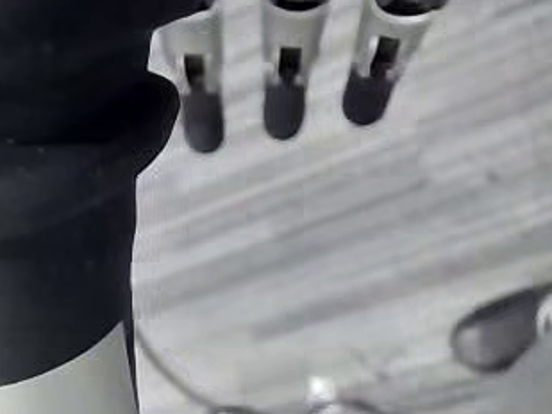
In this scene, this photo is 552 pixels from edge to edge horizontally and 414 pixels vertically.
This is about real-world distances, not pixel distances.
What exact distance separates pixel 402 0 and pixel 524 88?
1.720ft

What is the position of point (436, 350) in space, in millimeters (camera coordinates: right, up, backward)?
(172, -153, -563)

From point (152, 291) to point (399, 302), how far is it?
31.1 centimetres

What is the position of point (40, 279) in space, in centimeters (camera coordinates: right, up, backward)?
(-2.8, -0.9, -6.5)

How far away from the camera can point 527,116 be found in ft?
1.856

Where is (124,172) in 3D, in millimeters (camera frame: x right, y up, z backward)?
(-19, 4, -67)

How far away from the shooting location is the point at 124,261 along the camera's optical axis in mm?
78

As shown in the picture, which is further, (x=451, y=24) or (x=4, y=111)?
(x=451, y=24)

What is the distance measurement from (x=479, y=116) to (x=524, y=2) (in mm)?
133

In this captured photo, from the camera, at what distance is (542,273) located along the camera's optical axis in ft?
1.765

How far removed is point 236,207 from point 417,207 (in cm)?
21.8

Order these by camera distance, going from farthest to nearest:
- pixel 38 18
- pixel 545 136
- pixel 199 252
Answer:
1. pixel 199 252
2. pixel 545 136
3. pixel 38 18

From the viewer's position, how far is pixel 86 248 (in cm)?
6.9

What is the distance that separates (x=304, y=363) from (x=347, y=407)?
0.068m

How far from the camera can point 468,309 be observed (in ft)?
1.828

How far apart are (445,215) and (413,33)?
41.9 centimetres

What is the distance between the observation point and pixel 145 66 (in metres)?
0.067

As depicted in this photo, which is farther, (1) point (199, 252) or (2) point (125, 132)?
(1) point (199, 252)

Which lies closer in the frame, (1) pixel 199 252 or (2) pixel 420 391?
(2) pixel 420 391

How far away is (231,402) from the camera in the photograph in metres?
0.632

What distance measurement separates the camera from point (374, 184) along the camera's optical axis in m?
0.611

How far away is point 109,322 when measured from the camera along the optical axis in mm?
76

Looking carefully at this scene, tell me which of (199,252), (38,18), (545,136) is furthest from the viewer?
(199,252)
